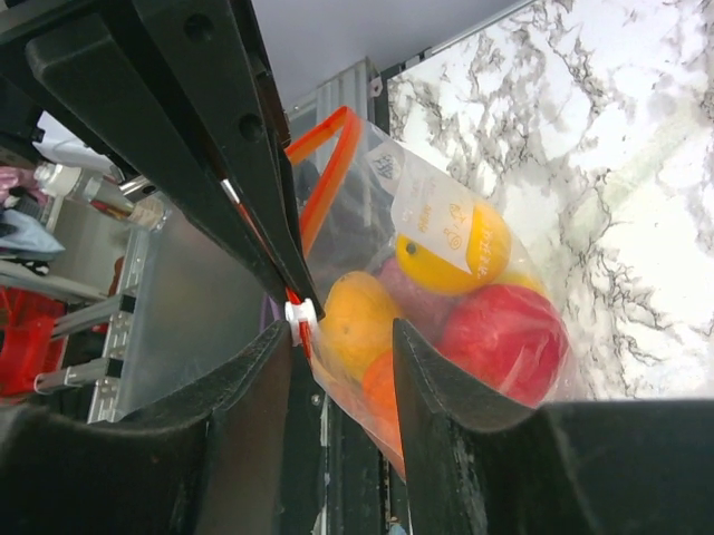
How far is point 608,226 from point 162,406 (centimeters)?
39.0 centimeters
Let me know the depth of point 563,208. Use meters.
0.400 meters
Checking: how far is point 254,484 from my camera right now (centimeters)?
8.9 centimeters
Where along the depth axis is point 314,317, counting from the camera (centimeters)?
17.2 centimeters
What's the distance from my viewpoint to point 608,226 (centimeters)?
37.2 centimeters
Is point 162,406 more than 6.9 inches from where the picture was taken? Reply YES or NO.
NO
